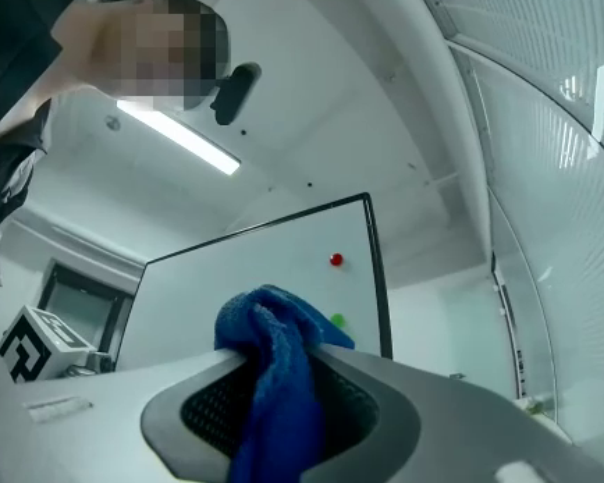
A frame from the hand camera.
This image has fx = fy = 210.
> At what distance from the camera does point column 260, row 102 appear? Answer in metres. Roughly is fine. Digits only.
1.66
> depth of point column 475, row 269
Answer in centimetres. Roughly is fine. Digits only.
234
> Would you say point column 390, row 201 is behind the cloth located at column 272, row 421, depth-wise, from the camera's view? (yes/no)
yes
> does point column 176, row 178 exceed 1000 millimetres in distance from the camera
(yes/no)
yes
